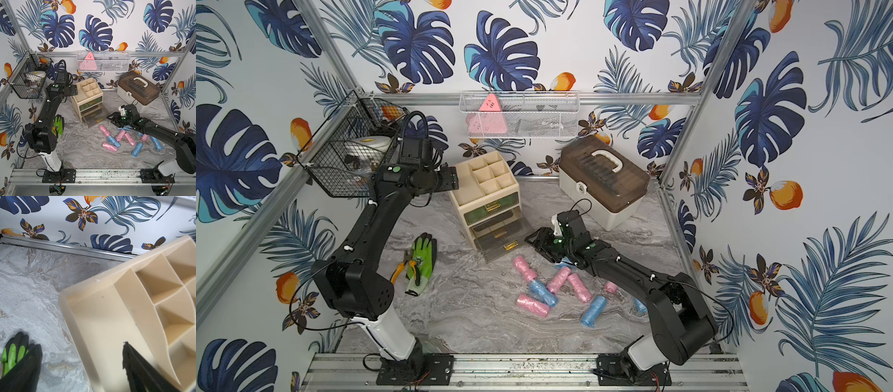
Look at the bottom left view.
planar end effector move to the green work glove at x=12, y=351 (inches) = left 7.9; down 7.8
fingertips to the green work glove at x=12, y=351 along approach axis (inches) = 5.4
